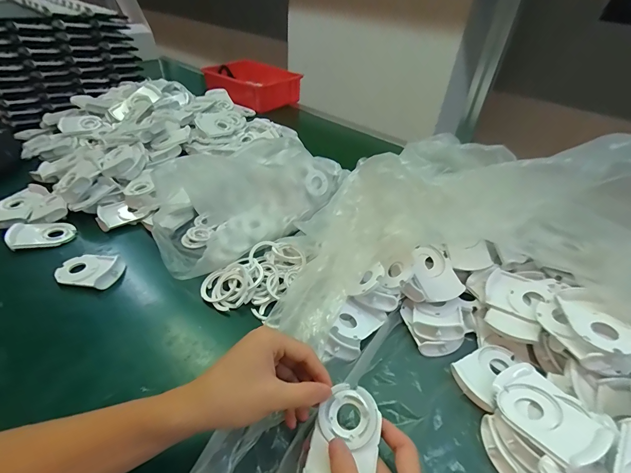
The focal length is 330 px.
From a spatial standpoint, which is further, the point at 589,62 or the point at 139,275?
the point at 589,62

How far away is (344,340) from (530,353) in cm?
22.8

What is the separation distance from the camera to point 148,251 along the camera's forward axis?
522 millimetres

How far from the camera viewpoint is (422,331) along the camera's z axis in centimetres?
40.4

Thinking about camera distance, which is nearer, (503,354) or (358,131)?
(503,354)

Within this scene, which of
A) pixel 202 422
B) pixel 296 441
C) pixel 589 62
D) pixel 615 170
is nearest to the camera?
pixel 202 422

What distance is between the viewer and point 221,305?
1.424 ft

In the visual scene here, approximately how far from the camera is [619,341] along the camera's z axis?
0.330m

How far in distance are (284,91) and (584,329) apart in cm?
101.2

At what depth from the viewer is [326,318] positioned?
0.364 metres

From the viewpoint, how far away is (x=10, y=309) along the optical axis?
16.21 inches

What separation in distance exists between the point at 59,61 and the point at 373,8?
1.274 metres

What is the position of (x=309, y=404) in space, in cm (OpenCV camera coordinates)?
(-0.5, 14.4, 28.3)

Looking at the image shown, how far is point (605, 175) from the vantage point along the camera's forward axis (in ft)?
1.188

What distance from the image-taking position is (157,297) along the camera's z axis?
1.486 ft

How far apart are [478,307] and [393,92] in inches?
67.84

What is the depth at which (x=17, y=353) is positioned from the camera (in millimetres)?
370

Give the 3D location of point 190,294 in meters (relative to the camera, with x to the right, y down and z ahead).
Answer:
(-0.172, 0.080, 0.453)

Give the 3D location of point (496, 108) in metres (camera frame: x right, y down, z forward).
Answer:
(0.653, -0.464, 1.200)

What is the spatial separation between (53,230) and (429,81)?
6.348 ft

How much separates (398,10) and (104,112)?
1.415 meters

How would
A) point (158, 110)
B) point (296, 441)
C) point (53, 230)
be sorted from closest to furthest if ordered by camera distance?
point (296, 441) < point (53, 230) < point (158, 110)

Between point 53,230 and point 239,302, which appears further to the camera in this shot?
point 53,230
